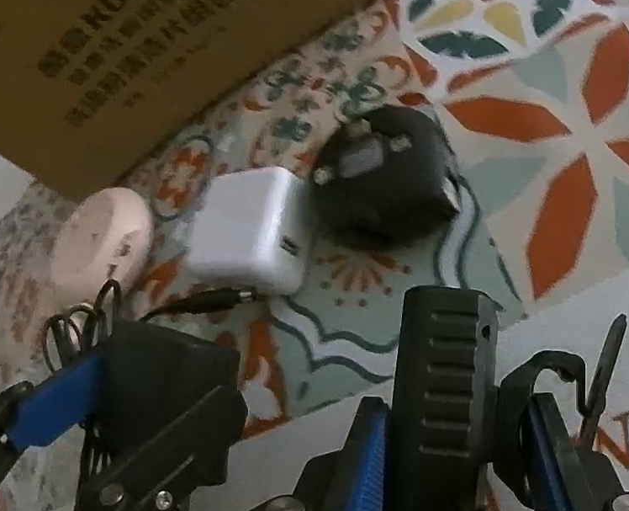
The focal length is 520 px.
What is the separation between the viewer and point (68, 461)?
10.09 inches

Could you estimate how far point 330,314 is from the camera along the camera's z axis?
0.618ft

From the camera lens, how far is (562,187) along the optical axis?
15.5 centimetres

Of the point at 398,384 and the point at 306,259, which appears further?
the point at 306,259

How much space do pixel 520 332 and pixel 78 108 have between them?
24.8cm

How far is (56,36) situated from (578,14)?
9.51 inches

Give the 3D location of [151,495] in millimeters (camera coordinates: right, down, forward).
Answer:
(-42, 55, 110)

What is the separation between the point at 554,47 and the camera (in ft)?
0.585

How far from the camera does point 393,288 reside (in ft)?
0.581

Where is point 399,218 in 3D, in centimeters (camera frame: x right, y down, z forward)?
(2.7, -1.2, 16.2)

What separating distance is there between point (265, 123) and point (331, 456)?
7.56 inches

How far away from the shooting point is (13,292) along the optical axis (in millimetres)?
375

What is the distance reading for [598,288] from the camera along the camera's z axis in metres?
0.137

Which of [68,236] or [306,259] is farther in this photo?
[68,236]

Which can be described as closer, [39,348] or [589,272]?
[589,272]

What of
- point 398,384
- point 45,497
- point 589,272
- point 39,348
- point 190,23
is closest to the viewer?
point 398,384

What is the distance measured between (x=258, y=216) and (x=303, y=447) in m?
0.083

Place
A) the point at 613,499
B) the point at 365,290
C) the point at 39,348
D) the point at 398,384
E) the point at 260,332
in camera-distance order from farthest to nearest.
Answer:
the point at 39,348 > the point at 260,332 > the point at 365,290 > the point at 398,384 > the point at 613,499

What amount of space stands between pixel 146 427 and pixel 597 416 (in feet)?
0.424

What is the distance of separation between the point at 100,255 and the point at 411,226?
0.156m

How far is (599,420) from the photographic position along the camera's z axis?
123 mm

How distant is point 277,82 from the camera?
10.42 inches

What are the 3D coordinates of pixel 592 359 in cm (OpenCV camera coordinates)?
(7.8, 3.0, 13.0)
